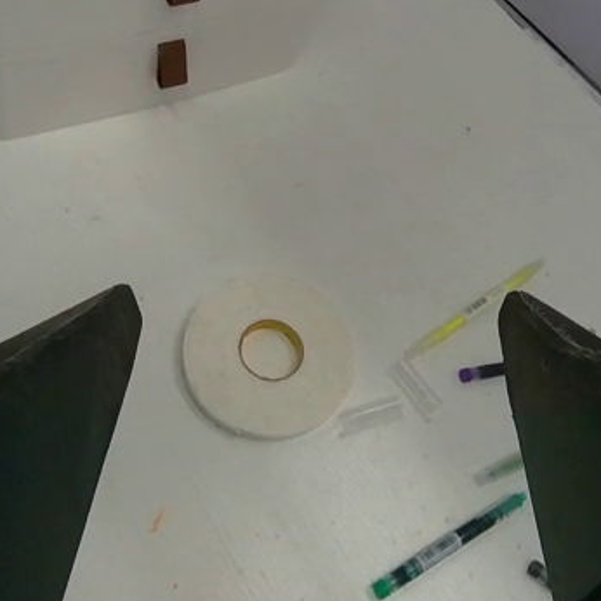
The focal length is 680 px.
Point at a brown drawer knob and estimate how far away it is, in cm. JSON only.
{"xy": [174, 51], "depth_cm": 48.3}
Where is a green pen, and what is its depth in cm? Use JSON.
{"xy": [447, 546], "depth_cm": 39.9}
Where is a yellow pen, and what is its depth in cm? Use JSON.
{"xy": [521, 277], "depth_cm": 53.5}
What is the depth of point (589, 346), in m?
0.109
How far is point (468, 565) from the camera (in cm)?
39.9
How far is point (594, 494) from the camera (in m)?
0.096
